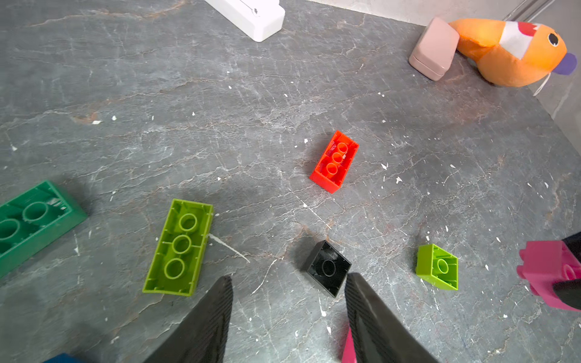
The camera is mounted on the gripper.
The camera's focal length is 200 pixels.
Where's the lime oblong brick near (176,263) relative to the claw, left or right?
left
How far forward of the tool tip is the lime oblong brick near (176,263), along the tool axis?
5.0 cm
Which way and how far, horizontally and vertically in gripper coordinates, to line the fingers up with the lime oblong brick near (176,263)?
left 8.9 cm, then down 4.3 cm
